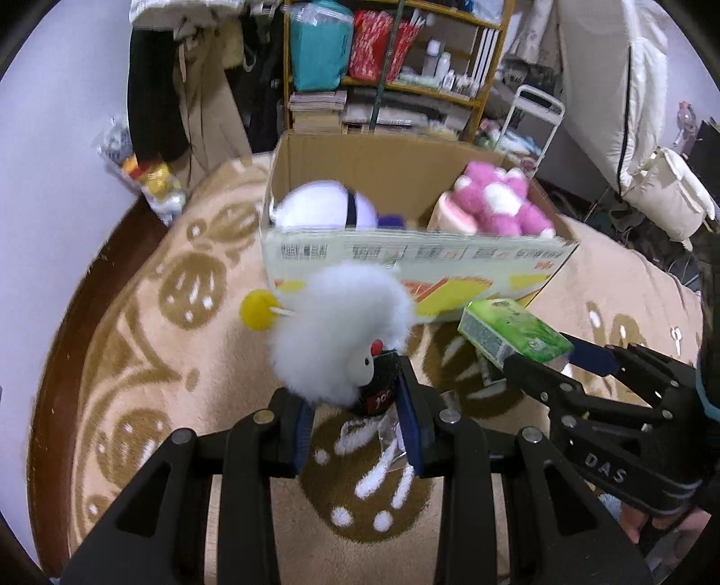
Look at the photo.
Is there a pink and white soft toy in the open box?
Yes, a pink and white soft toy is on the right side of the box.
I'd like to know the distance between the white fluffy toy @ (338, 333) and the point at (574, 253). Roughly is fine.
45 centimeters.
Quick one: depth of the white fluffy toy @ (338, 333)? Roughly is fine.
9 centimeters.
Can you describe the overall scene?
Black robotic grippers reach over a tan and brown patterned blanket, one holding a fluffy white item and another holding a green package. An open cardboard box with soft toys inside sits behind them. Further back are wooden shelves filled with household items and some hanging clothes.
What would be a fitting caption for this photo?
Robotic grippers at work over a patterned blanket in a cluttered room.
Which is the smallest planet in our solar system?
Mercury
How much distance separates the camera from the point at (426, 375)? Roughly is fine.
22 centimeters.
